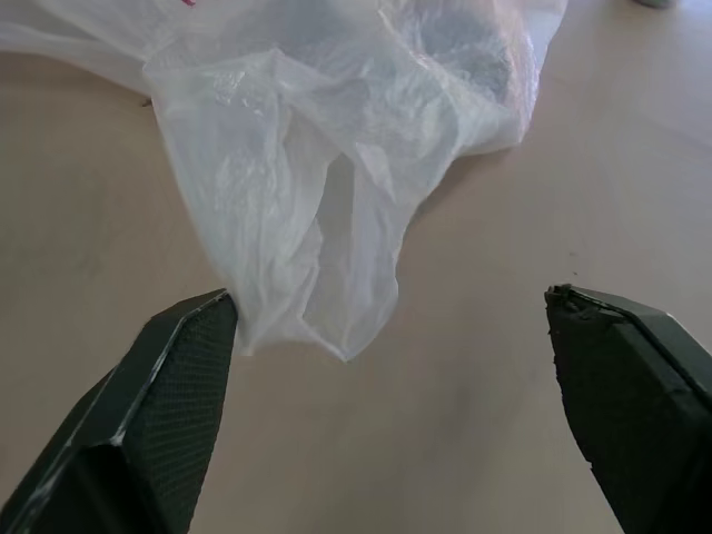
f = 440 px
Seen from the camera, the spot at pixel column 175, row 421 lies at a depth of 6.7 cm.
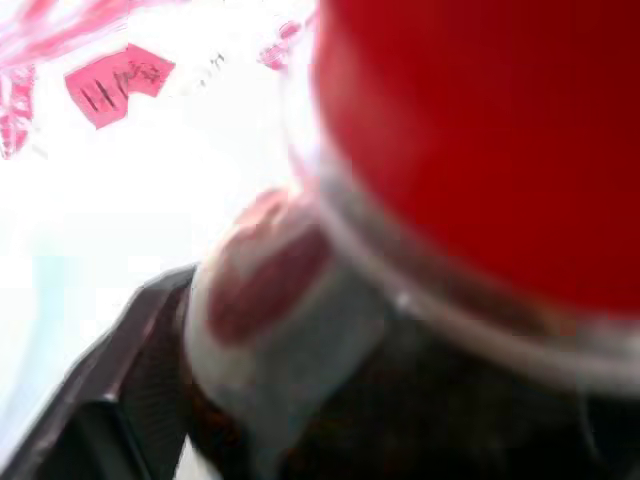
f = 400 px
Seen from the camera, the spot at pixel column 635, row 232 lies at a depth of 9.2 cm.
